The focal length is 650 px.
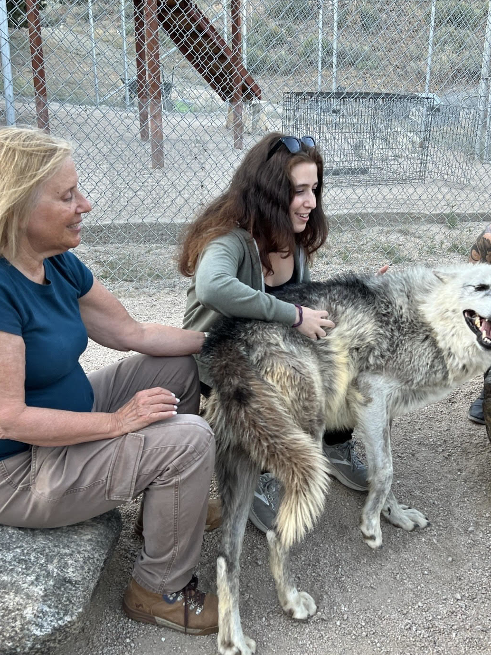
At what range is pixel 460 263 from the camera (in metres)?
3.01

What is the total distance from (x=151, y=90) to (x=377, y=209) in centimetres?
298

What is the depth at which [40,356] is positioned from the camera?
80.9 inches

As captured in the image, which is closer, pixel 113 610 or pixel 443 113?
pixel 113 610

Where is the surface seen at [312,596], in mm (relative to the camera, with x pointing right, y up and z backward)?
(265, -1062, -2572)

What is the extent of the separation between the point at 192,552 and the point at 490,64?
816 cm

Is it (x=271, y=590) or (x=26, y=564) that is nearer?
(x=26, y=564)

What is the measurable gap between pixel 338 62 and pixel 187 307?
8.91 meters

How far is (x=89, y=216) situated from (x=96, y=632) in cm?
556

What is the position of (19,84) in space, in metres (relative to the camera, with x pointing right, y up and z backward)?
(-4.04, 4.35, -11.88)

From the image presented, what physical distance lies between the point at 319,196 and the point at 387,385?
97 centimetres

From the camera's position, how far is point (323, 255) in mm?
6716

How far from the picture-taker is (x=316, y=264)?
21.7ft

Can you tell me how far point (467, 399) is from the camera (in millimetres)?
4142

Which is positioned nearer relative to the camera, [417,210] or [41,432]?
[41,432]

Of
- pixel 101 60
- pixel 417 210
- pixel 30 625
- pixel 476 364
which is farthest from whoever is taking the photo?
pixel 101 60

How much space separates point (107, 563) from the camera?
8.44 ft

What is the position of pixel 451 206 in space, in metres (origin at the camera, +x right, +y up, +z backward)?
(2.51, 1.46, -7.84)

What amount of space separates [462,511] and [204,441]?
62.2 inches

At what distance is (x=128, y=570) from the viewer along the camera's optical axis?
2639 millimetres

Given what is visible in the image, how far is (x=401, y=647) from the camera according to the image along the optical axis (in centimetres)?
235

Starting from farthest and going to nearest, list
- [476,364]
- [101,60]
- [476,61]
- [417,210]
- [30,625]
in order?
[101,60], [476,61], [417,210], [476,364], [30,625]

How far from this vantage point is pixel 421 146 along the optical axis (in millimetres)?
8813
